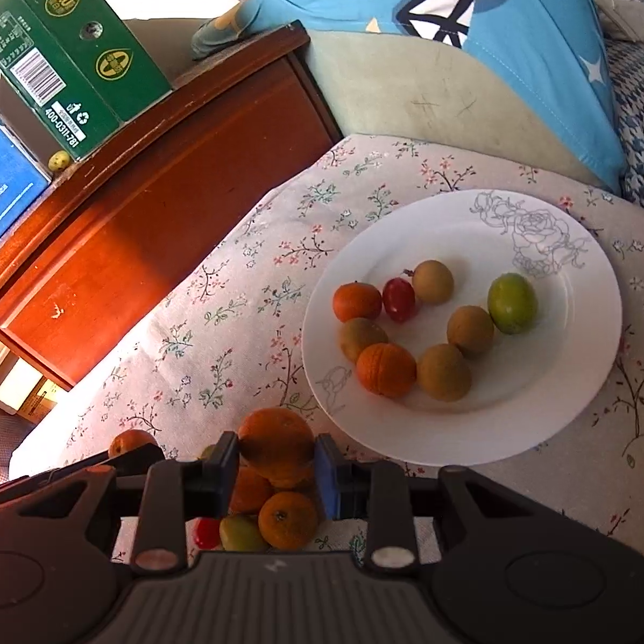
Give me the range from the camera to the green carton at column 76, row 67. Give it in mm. 256 millimetres.
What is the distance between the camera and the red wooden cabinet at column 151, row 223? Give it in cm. 38.9 centimetres.
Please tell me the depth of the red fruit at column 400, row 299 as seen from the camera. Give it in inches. 9.2 inches.
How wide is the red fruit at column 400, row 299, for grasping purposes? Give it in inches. 0.8 inches.
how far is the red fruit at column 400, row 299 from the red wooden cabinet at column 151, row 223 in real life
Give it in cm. 27.5 centimetres.
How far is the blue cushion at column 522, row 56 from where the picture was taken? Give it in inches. 6.9 inches.
